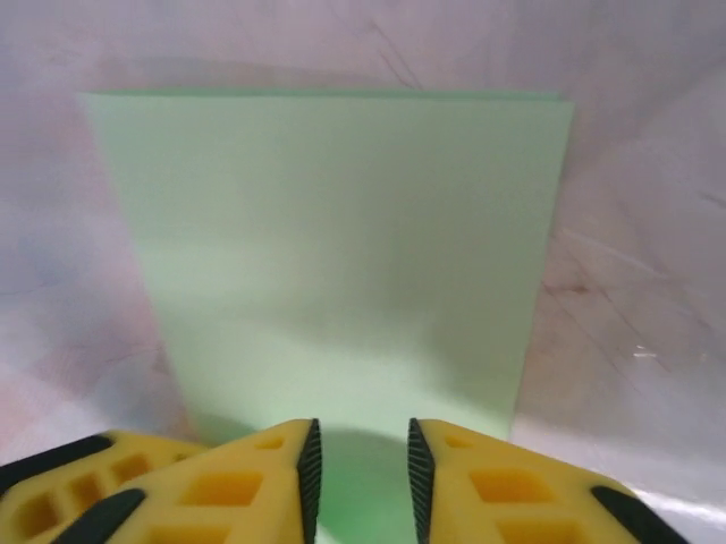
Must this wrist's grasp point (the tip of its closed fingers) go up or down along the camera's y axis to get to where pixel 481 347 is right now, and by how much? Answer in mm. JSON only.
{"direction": "up", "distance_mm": 20}

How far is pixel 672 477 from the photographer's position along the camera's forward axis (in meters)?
0.09

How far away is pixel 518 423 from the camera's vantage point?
9.8 centimetres

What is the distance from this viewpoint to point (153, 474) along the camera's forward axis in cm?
6.7

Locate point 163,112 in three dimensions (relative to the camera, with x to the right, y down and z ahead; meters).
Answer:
(-0.045, -0.037, 0.102)

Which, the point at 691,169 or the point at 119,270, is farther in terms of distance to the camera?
the point at 119,270

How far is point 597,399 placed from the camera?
0.288 ft

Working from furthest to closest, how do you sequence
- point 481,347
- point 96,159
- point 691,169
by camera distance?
point 96,159, point 481,347, point 691,169

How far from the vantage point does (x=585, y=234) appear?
7.6cm

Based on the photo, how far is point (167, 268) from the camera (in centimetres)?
12.5

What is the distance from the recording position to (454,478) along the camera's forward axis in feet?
0.21

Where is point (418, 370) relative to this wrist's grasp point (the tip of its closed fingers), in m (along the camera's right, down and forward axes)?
(0.012, -0.013, 0.011)

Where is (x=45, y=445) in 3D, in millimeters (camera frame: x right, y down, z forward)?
(-158, 87, 224)

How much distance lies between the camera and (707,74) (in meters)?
0.06

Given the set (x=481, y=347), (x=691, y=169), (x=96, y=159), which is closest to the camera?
(x=691, y=169)

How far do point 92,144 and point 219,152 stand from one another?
1.68 inches

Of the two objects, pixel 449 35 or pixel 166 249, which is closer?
pixel 449 35

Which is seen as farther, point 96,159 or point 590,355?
point 96,159

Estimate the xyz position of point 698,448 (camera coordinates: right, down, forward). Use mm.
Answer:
(64, 33, 83)

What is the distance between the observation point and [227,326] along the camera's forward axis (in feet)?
0.41

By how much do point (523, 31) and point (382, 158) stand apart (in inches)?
1.22

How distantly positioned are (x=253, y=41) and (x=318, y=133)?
2.1cm

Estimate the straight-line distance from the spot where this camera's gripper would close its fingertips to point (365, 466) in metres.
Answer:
0.04

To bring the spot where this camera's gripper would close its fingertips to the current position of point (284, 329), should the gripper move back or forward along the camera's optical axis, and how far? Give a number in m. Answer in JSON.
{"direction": "forward", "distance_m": 0.023}

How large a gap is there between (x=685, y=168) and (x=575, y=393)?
4.7 centimetres

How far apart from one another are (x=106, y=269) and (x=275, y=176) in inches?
2.96

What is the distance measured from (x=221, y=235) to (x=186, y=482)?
0.201ft
